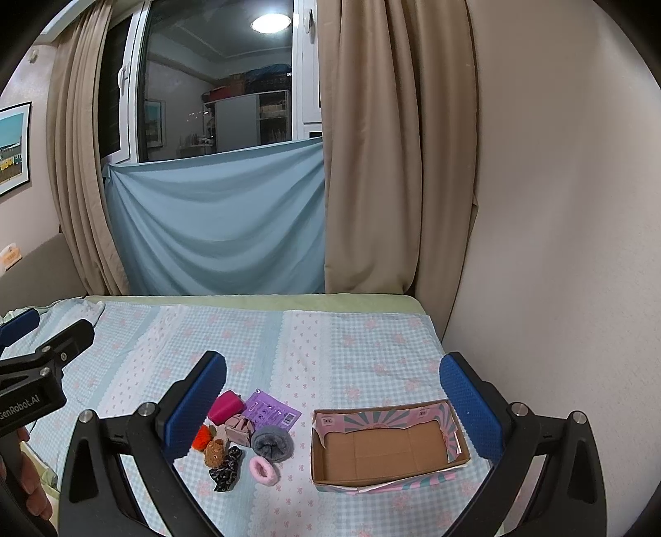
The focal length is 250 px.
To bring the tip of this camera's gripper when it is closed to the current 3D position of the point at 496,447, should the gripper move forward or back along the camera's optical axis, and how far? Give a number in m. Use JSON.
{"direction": "back", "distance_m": 0.073}

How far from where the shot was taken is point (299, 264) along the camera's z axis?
49.66 inches

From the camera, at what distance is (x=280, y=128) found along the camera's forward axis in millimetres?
935

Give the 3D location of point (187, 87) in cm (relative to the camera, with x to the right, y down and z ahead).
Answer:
(-68.0, -91.5, 78.1)

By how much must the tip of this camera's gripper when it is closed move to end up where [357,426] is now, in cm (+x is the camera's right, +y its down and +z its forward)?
(6.0, 31.3, 40.8)

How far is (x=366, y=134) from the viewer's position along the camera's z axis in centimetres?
74.0

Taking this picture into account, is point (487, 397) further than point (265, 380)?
No

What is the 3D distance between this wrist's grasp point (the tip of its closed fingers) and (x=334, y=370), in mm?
650

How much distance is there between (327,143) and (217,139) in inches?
22.43

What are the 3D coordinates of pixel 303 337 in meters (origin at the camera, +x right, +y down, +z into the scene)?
(-0.099, 0.192, 0.858)

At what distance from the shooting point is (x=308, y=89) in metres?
0.787

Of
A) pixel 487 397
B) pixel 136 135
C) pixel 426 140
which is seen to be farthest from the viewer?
pixel 136 135

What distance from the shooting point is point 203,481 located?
0.400 m

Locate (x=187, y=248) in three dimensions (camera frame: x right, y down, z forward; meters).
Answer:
(-0.753, -0.173, 1.164)

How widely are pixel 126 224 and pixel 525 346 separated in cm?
183.7

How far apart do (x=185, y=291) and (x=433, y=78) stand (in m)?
1.518

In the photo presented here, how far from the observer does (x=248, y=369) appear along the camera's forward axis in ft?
2.396

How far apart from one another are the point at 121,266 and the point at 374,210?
4.491 ft

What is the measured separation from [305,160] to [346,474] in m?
1.119

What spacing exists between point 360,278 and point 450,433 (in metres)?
0.722

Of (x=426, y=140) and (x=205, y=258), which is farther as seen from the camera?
(x=205, y=258)

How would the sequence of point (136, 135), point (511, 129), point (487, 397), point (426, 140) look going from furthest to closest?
point (136, 135) > point (426, 140) > point (511, 129) > point (487, 397)

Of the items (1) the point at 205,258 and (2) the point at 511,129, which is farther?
(1) the point at 205,258

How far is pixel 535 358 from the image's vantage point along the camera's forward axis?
0.504 m

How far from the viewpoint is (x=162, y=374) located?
0.674m

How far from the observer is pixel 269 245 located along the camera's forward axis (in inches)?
46.82

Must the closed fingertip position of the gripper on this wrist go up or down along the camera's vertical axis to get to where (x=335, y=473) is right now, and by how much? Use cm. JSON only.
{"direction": "down", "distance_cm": 39.6}
